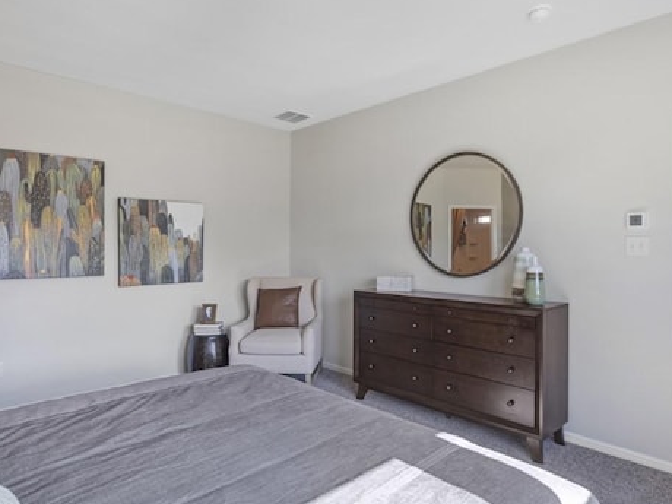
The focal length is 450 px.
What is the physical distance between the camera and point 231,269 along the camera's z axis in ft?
15.0

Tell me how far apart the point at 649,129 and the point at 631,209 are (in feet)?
1.53

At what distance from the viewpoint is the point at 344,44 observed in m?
2.90

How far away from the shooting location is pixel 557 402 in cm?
273

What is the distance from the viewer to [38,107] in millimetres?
3406

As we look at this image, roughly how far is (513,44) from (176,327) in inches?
141

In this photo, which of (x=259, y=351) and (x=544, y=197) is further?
(x=259, y=351)

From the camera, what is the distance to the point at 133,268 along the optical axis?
3.88 meters

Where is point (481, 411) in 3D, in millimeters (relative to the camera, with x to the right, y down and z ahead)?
(936, 1023, 2853)

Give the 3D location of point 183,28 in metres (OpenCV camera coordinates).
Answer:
(-0.92, -1.35, 2.71)

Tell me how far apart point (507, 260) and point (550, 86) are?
1208mm

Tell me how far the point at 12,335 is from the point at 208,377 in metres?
2.05

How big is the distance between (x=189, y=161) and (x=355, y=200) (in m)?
1.63

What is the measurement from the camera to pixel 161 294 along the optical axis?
13.4 ft

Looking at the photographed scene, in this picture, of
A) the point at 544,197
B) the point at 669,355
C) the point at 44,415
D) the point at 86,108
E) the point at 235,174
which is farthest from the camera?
the point at 235,174

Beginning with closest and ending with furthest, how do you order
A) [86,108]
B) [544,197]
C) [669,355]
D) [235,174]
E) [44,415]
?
[44,415]
[669,355]
[544,197]
[86,108]
[235,174]

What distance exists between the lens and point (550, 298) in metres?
2.97

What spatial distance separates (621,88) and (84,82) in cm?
388

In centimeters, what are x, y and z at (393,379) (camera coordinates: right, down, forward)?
(44, 97, 340)

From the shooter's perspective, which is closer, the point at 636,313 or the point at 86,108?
the point at 636,313

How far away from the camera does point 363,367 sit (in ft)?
11.9

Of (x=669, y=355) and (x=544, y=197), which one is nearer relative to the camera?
(x=669, y=355)

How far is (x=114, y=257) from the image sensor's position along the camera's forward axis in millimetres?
3801
